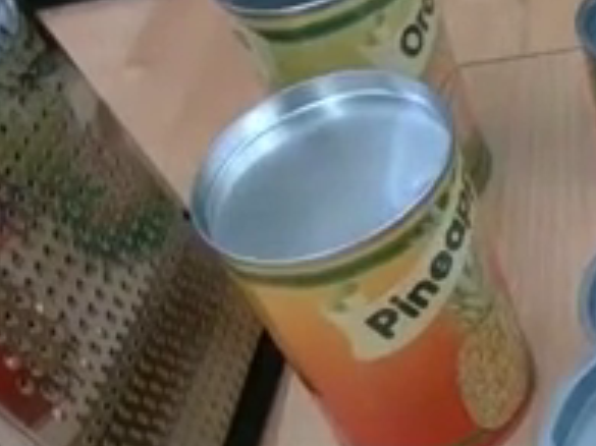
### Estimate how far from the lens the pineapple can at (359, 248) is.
about 0.227 metres

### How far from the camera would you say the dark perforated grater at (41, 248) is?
about 0.314 metres

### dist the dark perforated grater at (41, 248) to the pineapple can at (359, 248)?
about 0.123 metres

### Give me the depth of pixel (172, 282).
about 0.369 metres

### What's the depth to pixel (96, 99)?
about 0.344 metres

